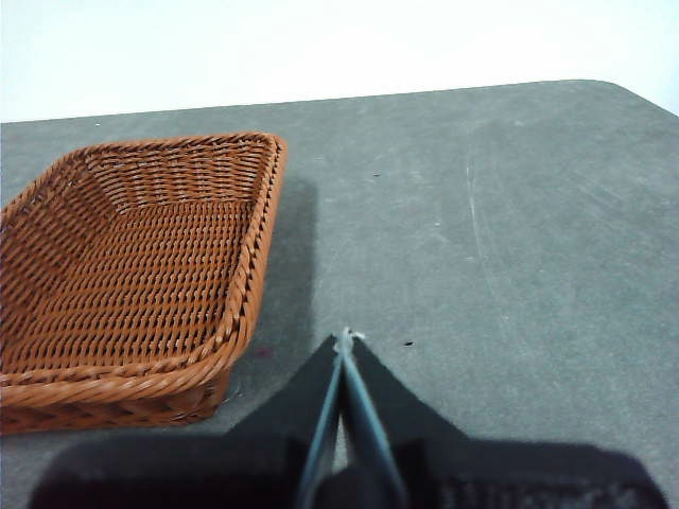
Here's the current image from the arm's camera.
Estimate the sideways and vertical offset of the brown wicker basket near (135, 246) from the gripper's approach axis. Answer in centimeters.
Left: 16.7 cm / down: 6.0 cm
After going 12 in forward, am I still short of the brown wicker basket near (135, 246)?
Nope
